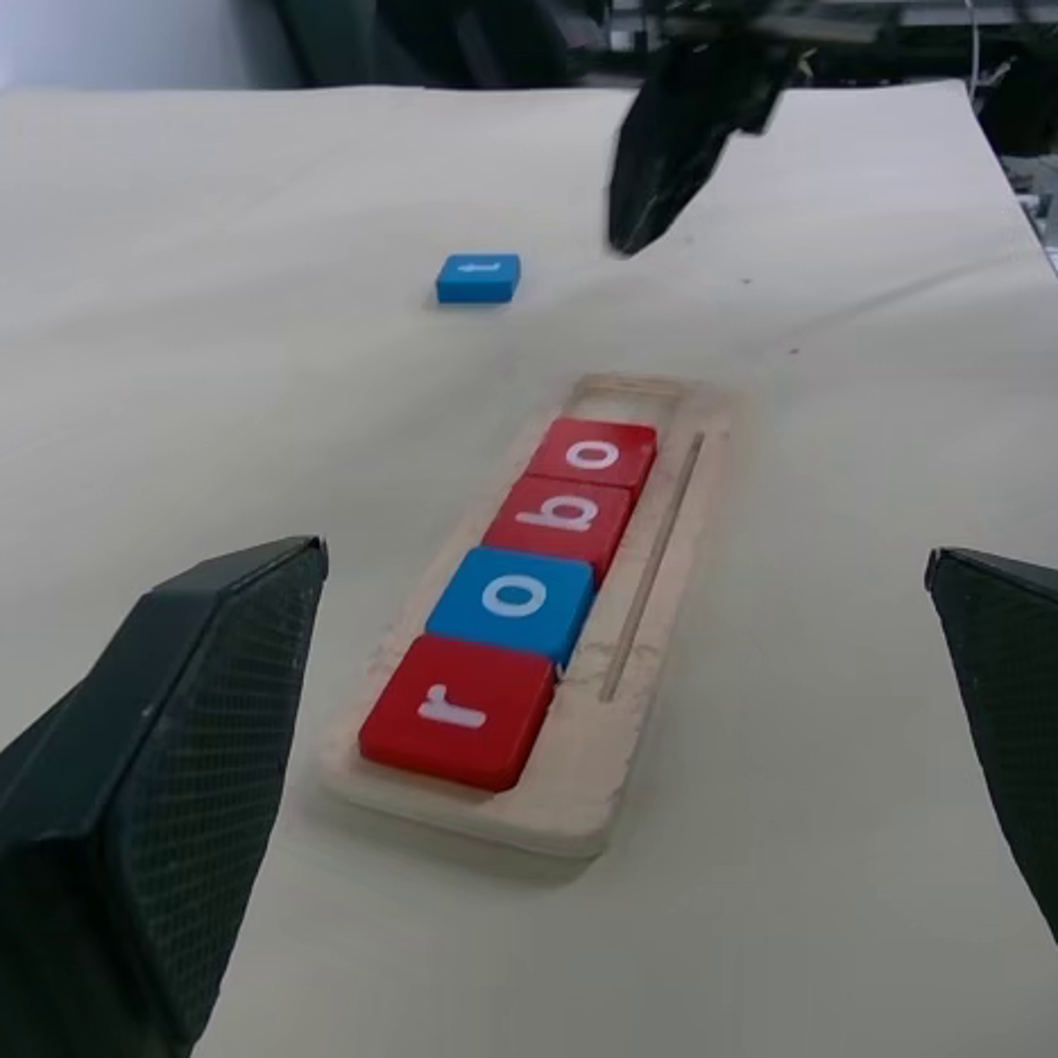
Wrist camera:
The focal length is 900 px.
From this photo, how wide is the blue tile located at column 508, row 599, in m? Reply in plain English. The true width of the blue tile located at column 508, row 599 is 0.029 m.
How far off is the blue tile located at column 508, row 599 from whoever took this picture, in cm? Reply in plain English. The estimated depth of the blue tile located at column 508, row 599 from the camera is 18.3 cm.
